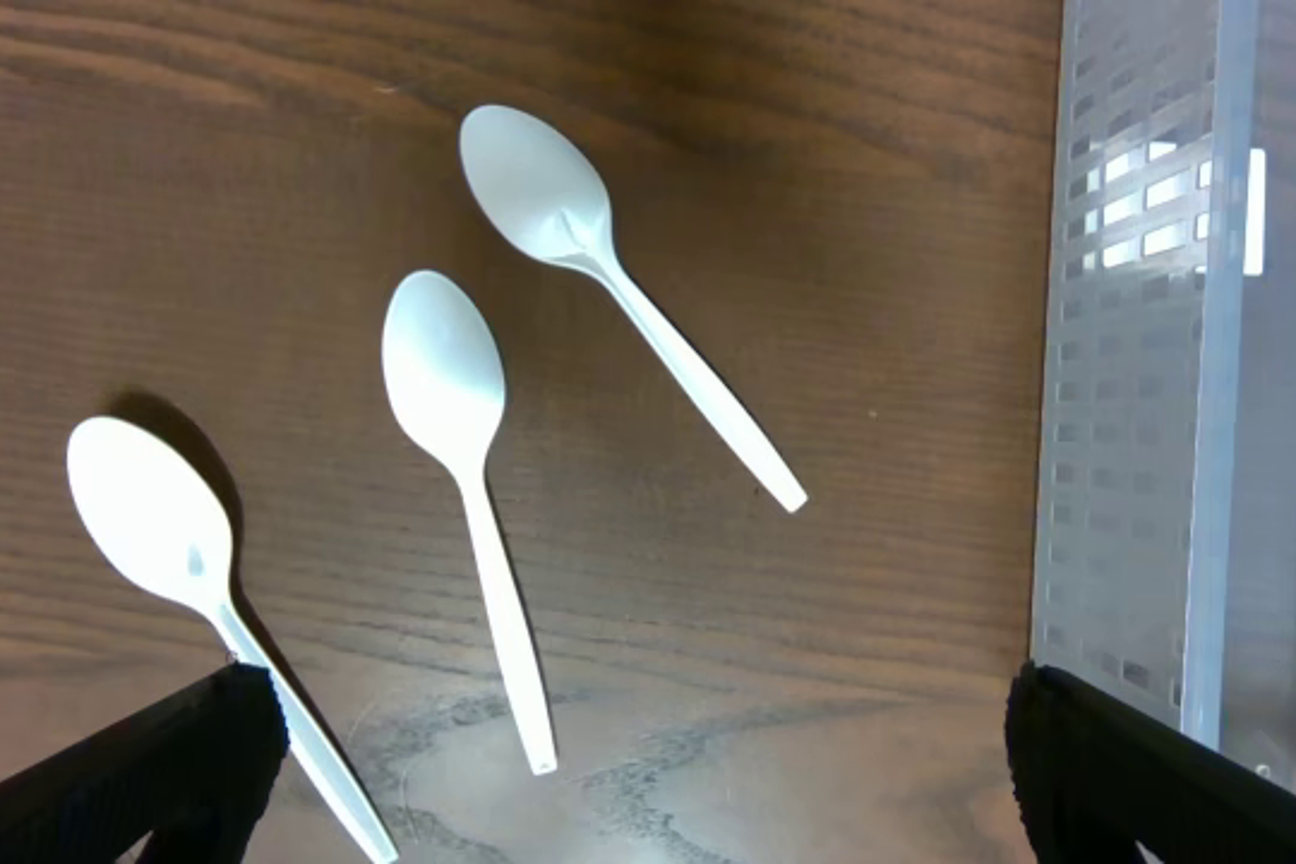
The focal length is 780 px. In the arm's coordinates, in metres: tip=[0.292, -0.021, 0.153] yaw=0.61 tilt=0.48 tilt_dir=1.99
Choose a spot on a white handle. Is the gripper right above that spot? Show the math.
White handle: pixel (498, 586)
Where the gripper would land: (581, 541)
Gap right in the picture ≈ -0.028 m
Gap up in the picture ≈ -0.015 m
Picture right, in the arm's axes = (cos(yaw), sin(yaw)) = (cos(0.61), sin(0.61)) = (0.820, 0.573)
Picture up, in the arm's axes = (-sin(yaw), cos(yaw)) = (-0.573, 0.820)
Move = gap right × picture right + gap up × picture up = -0.028 × (0.820, 0.573) + (-0.015) × (-0.573, 0.820) = (-0.014, -0.028) m
Target = tip + move = (0.292, -0.021) + (-0.014, -0.028) = (0.278, -0.049) m
Length of the move = √((-0.014)² + (-0.028)²) = 0.031 m
Lined up (within 0.02 m)? 0.031 ≥ 0.02, so no
